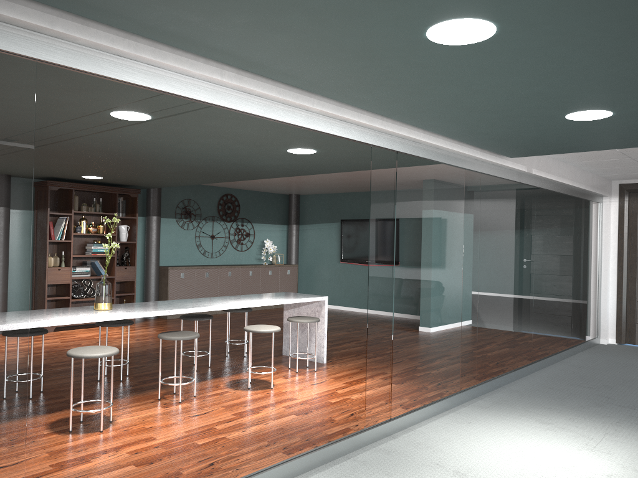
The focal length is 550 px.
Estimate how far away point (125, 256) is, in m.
8.14
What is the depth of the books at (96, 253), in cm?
791.2
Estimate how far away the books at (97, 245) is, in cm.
791.3
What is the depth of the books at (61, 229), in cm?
748.8
